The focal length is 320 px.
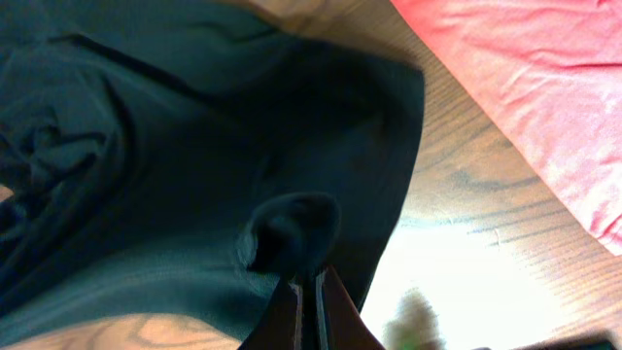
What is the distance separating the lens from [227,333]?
0.416 metres

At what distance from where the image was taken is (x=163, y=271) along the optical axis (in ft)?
1.286

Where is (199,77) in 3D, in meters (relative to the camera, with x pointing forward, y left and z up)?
(0.345, 0.119, 0.106)

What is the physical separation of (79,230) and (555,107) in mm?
548

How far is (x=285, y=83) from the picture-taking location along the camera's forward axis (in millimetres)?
325

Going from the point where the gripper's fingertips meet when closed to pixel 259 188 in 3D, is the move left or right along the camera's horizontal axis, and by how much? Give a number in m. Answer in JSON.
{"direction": "left", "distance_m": 0.053}

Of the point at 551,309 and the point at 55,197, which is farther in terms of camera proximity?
the point at 55,197

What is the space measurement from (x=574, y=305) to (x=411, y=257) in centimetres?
15.3

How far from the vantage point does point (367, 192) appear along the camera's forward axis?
0.319 meters

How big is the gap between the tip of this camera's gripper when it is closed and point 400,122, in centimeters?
24.0

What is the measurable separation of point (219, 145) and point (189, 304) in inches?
8.67

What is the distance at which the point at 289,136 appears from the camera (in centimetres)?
33.1

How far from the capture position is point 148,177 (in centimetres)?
38.4

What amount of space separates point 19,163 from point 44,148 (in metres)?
0.052

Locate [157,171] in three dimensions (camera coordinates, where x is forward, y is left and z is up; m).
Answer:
(0.380, 0.181, 0.002)

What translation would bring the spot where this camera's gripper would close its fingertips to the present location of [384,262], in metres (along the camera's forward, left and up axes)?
(0.243, -0.082, -0.060)

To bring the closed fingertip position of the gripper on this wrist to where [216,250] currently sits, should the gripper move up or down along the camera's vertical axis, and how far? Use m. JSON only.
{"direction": "down", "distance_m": 0.055}

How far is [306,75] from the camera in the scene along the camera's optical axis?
1.037 feet

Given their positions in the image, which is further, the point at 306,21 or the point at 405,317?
the point at 405,317

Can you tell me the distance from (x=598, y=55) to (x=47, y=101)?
0.584m

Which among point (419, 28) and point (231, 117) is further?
point (231, 117)

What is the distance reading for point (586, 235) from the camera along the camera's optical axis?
28.0cm

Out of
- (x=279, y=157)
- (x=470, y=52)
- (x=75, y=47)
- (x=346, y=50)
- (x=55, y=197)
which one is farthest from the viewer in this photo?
(x=55, y=197)

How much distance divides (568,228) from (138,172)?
45.9cm

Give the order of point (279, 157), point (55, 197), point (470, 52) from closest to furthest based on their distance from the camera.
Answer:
point (470, 52) → point (279, 157) → point (55, 197)

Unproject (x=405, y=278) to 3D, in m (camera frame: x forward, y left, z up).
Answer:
(0.336, -0.104, -0.112)

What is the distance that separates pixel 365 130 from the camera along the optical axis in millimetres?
305
